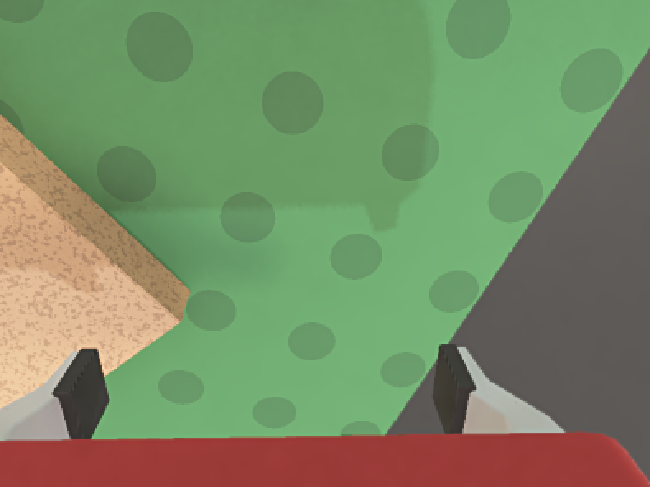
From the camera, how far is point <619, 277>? 96.3cm
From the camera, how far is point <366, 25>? 17.2cm
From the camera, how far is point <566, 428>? 114.7cm
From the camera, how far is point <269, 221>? 20.3cm
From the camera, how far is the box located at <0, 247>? 17.4cm
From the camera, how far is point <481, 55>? 18.0cm
